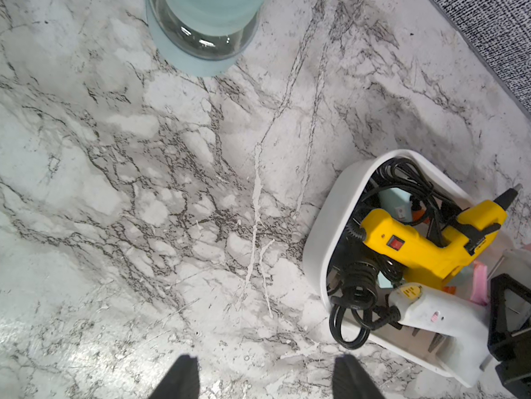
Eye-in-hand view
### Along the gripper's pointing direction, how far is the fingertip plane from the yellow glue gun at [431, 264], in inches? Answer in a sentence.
To be level with the yellow glue gun at [431, 264], the gripper must still advance 5.8 inches.

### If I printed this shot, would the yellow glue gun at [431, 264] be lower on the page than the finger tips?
No.

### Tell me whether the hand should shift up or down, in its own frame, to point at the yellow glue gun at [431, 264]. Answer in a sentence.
In the tool frame, the vertical direction toward the yellow glue gun at [431, 264] is down.

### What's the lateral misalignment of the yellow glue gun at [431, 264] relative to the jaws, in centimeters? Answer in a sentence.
Measured left/right from the fingertips, the yellow glue gun at [431, 264] sits 14.7 centimeters right.

